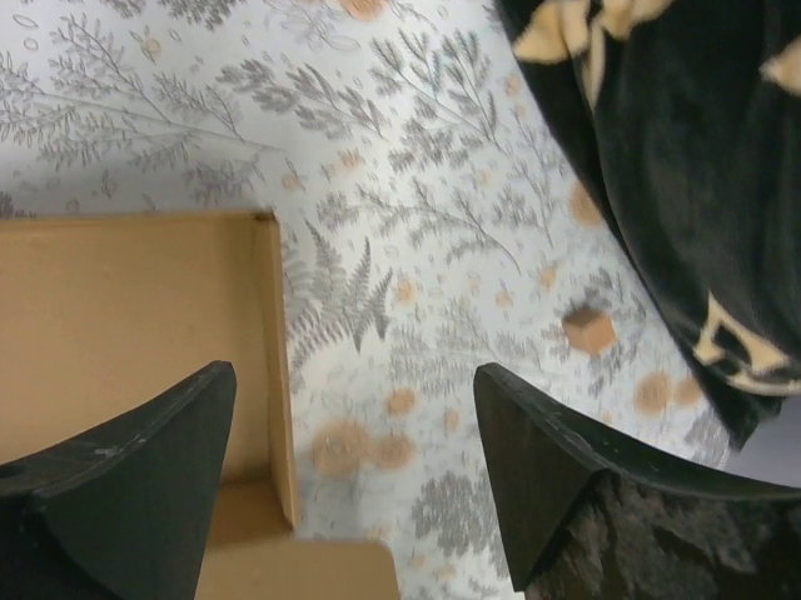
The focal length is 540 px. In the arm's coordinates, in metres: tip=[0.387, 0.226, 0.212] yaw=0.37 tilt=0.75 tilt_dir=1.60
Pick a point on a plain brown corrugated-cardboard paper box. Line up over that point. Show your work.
Plain brown corrugated-cardboard paper box: at (10, 328)
Spot straight below the gripper: (273, 292)
Error right in the picture: about -0.144 m
Error up in the picture: about -0.021 m
Picture right, in the arm's axes = (cos(yaw), sin(yaw)) = (cos(0.37), sin(0.37)) = (0.932, 0.362)
Picture up, in the arm's axes = (-sin(yaw), cos(yaw)) = (-0.362, 0.932)
Move = error right * picture right + error up * picture up = -0.144 * (0.932, 0.362) + (-0.021) * (-0.362, 0.932) = (-0.127, -0.072) m
Goal = tip + move = (0.387, 0.226) + (-0.127, -0.072) = (0.260, 0.154) m
Length of the move = sqrt((-0.127)^2 + (-0.072)^2) = 0.146 m
Lined up to begin with (within 0.02 m)? 0.146 >= 0.02, so no
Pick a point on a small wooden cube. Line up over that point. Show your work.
Small wooden cube: at (588, 325)
Spot straight below the gripper: (273, 292)
Error right in the picture: about 0.237 m
Error up in the picture: about -0.042 m
Picture right, in the arm's axes = (cos(yaw), sin(yaw)) = (cos(0.37), sin(0.37)) = (0.932, 0.362)
Picture up, in the arm's axes = (-sin(yaw), cos(yaw)) = (-0.362, 0.932)
Move = error right * picture right + error up * picture up = 0.237 * (0.932, 0.362) + (-0.042) * (-0.362, 0.932) = (0.236, 0.047) m
Goal = tip + move = (0.387, 0.226) + (0.236, 0.047) = (0.623, 0.273) m
Length of the move = sqrt(0.236^2 + 0.047^2) = 0.241 m
Lined up to begin with (within 0.02 m)? 0.241 >= 0.02, so no
